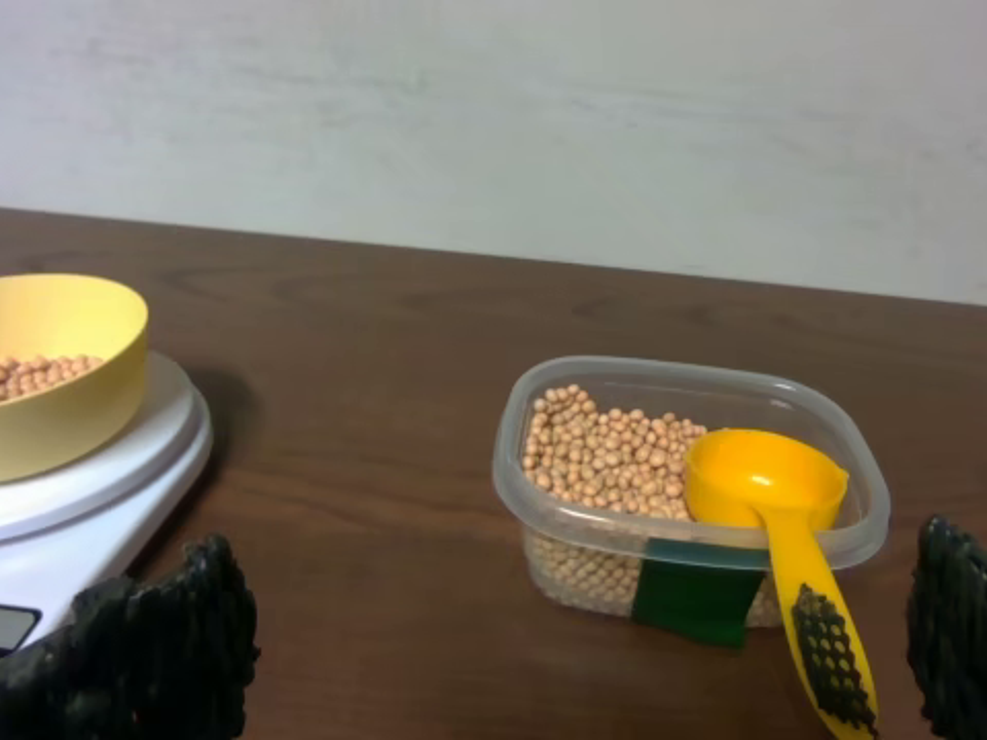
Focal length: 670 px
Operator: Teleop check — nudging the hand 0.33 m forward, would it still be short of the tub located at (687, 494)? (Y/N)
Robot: N
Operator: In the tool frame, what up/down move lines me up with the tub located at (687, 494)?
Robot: 0.096 m down
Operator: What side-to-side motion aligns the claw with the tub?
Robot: 0.051 m to the right
